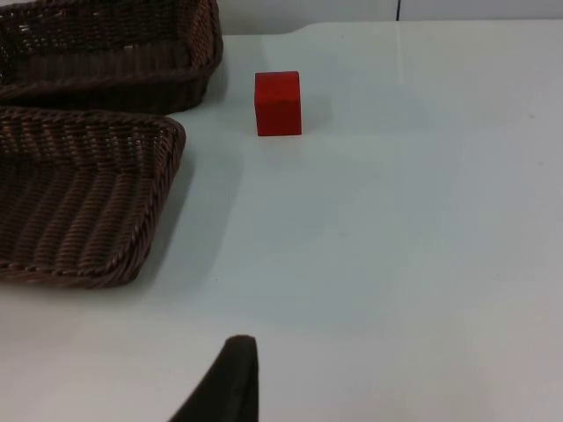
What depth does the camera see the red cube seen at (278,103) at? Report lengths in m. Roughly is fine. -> 0.56
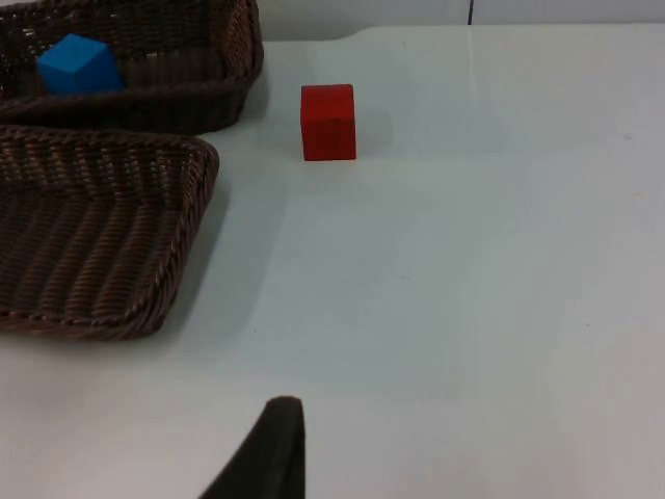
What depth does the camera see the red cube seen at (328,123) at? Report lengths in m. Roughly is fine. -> 0.56
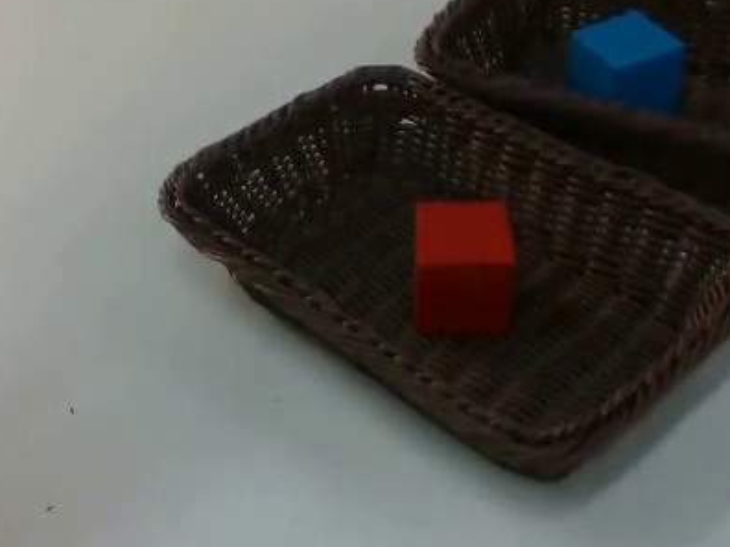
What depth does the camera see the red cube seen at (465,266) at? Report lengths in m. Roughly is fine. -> 0.56
